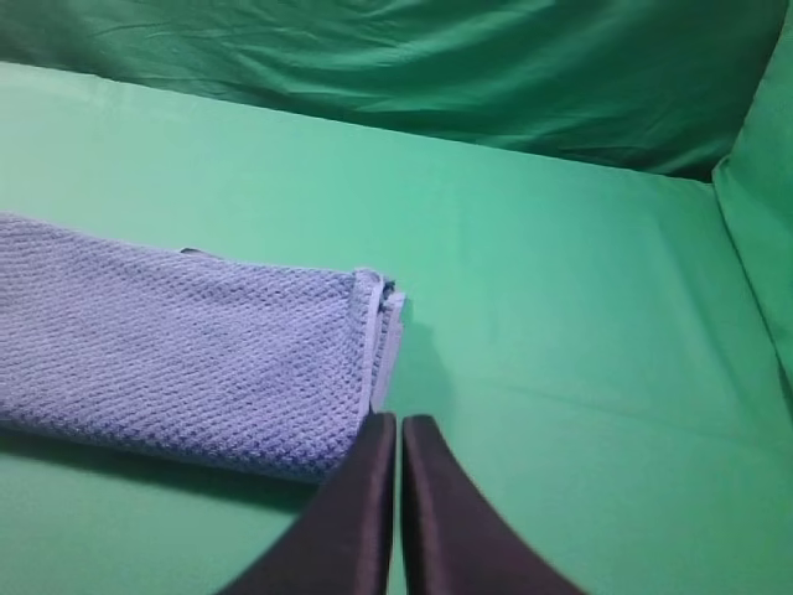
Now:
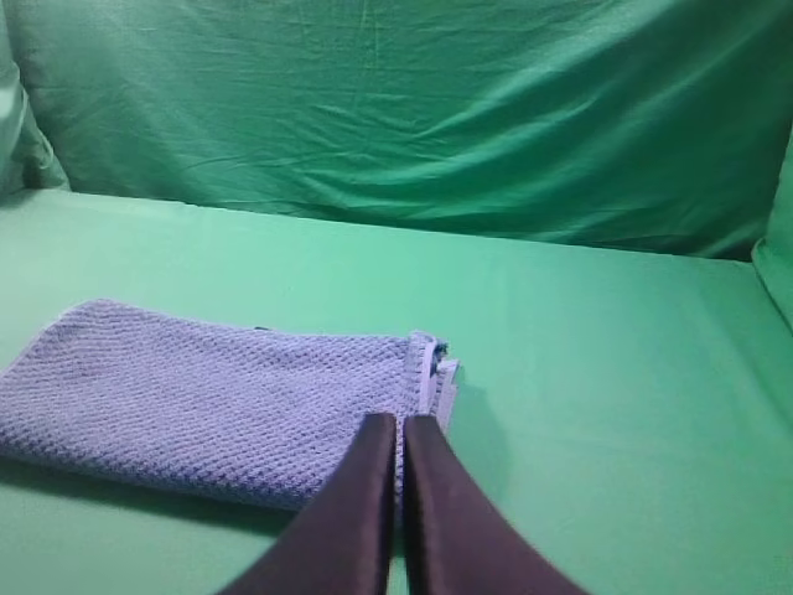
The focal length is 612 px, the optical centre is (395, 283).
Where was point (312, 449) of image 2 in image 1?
[249, 405]
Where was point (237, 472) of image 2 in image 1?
[167, 432]
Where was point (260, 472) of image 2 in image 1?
[193, 432]
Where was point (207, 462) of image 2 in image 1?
[134, 419]
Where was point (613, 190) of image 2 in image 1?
[580, 95]
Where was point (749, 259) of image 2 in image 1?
[709, 180]
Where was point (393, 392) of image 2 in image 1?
[336, 339]
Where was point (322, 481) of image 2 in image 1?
[260, 445]
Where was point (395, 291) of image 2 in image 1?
[340, 205]
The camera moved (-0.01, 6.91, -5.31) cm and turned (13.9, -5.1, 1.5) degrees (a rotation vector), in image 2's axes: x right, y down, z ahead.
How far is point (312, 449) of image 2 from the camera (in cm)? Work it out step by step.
Same point in image 1: (249, 405)
Lens distortion: small
Without the rotation = (249, 405) rotated by (-13.9, 5.1, -1.5) degrees = (302, 570)
Parallax in y = 570 − 449 = 121 px
Pixels from centre = 570 − 283 = 287 px
Depth = (focal length × move down − pixels from centre × move ahead) ÷ parallax = (612 × 6.91 − 287 × (-5.31)) ÷ 121 = (4228.92 − (-1523.97)) ÷ 121 = 5752.89 ÷ 121 = 47.5 cm
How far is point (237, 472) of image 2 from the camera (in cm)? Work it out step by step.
Same point in image 1: (167, 432)
Lens distortion: small
Without the rotation = (167, 432) rotated by (-13.9, 5.1, -1.5) degrees = (215, 601)
Parallax in y = 601 − 472 = 129 px
Pixels from centre = 601 − 283 = 318 px
Depth = (focal length × move down − pixels from centre × move ahead) ÷ parallax = (612 × 6.91 − 318 × (-5.31)) ÷ 129 = (4228.92 − (-1688.58)) ÷ 129 = 5917.5 ÷ 129 = 45.9 cm
